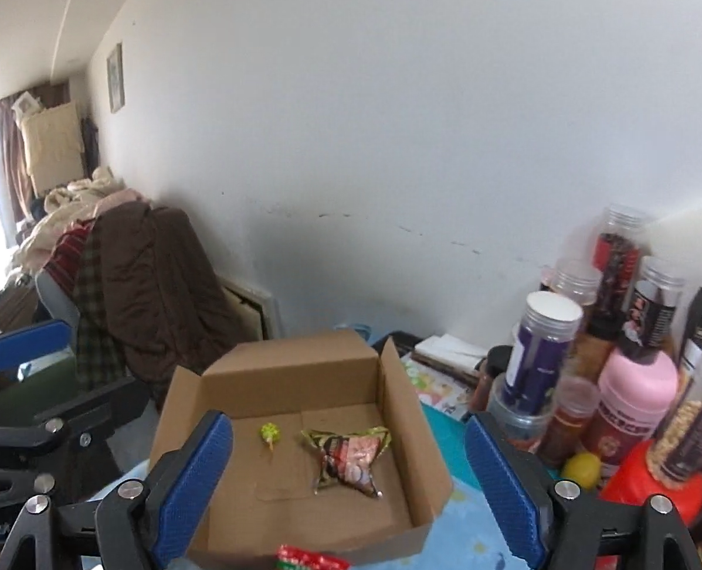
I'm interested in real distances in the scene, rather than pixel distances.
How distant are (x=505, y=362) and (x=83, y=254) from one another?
868 mm

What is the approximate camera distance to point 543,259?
0.461m

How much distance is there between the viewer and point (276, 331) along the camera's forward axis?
1.038 m

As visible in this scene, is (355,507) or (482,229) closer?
(355,507)

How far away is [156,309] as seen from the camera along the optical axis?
2.593ft

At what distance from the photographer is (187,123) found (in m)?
1.019

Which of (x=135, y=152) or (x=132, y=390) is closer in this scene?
(x=132, y=390)

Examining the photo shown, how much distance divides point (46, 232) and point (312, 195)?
5.012 feet

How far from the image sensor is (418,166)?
55.2 cm

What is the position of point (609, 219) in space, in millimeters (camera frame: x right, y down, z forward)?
(304, -85, 344)

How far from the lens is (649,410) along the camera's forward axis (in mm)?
274

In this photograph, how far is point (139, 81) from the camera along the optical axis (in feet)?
3.987

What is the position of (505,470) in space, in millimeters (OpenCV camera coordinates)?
(41, 47, 79)

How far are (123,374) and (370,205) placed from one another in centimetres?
67.6

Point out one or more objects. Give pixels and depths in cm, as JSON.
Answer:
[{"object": "pink bottle", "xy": [629, 402], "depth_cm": 29.0}, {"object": "green lollipop", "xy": [269, 432], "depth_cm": 41.2}, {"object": "open cardboard box", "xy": [297, 367], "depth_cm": 43.7}, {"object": "lemon", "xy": [582, 467], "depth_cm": 31.5}, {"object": "shiny cereal snack packet", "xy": [351, 458], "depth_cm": 34.9}]

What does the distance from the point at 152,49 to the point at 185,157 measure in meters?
0.552

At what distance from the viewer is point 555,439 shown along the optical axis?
0.352 meters

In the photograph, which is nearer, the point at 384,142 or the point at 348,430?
the point at 348,430
